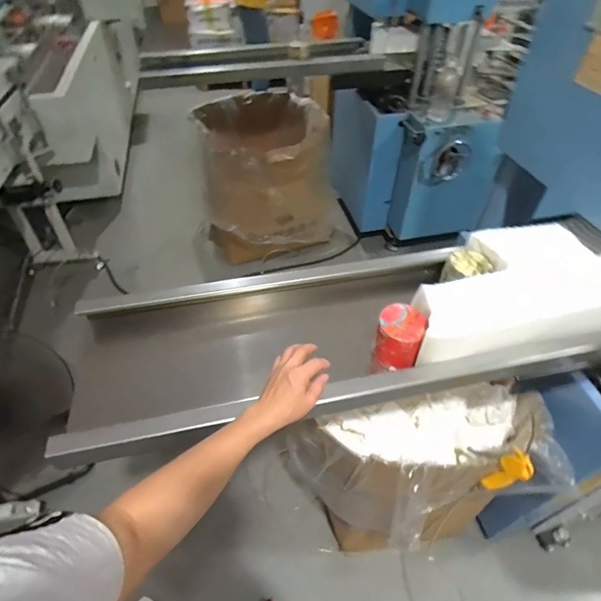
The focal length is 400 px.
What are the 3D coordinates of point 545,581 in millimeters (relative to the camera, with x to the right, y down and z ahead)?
(757, 867, 1222)

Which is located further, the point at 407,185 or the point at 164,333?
the point at 407,185

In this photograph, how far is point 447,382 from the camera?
26.29 inches

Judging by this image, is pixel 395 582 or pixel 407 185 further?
pixel 407 185

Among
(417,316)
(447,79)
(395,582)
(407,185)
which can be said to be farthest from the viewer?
(407,185)

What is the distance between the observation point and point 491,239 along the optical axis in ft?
2.611

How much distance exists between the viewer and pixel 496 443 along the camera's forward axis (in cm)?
98.6

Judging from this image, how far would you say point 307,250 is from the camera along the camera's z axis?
2262 millimetres

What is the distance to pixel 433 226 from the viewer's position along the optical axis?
83.17 inches

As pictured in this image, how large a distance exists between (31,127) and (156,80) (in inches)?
24.72

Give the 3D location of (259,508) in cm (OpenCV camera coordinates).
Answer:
(-14.0, 70.8, 134.5)

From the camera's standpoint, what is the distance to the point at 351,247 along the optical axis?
7.642ft

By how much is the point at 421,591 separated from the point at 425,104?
6.215 feet

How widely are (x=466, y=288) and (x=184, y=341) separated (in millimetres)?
592

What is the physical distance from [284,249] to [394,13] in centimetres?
119.9

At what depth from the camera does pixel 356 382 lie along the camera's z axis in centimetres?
65.0

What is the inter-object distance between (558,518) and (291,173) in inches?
65.23

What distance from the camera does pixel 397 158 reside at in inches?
78.18

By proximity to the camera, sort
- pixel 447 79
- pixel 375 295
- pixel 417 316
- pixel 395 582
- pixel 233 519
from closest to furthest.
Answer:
pixel 417 316 → pixel 375 295 → pixel 395 582 → pixel 233 519 → pixel 447 79

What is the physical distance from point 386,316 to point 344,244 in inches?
66.79

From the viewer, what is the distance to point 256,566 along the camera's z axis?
1.256 meters

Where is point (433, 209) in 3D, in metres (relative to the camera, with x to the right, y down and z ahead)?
(0.674, -0.463, 2.011)

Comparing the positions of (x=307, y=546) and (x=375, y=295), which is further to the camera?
(x=307, y=546)
